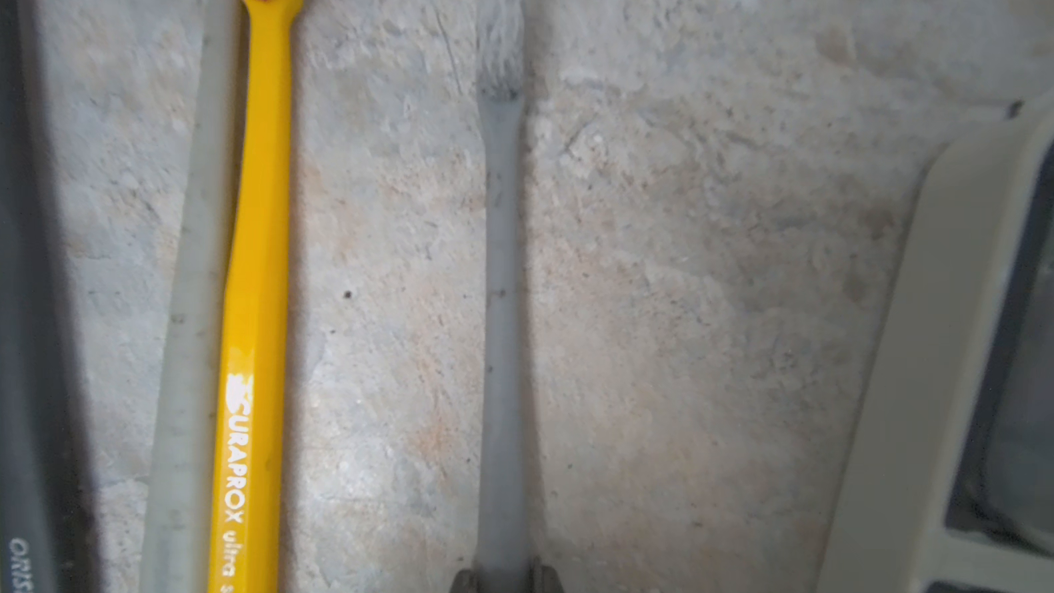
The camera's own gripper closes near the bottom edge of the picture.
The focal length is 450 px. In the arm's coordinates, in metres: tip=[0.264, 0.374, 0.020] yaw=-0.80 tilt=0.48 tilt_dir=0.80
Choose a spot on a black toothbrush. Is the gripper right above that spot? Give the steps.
Black toothbrush: at (40, 518)
Going straight down, the gripper lands at: (505, 589)
Gap right in the picture ≈ -0.098 m
Gap up in the picture ≈ 0.014 m
Picture right, in the arm's axes = (cos(yaw), sin(yaw)) = (cos(-0.80), sin(-0.80)) = (0.697, -0.717)
Picture up, in the arm's axes = (-sin(yaw), cos(yaw)) = (0.717, 0.697)
Move = gap right · picture right + gap up · picture up = -0.098 · (0.697, -0.717) + 0.014 · (0.717, 0.697) = (-0.058, 0.080) m
New position = tip + move = (0.264, 0.374) + (-0.058, 0.080) = (0.206, 0.454) m
Distance to move = √((-0.058)² + 0.080²) = 0.099 m
Lined up (within 0.02 m)? 0.099 ≥ 0.02, so no
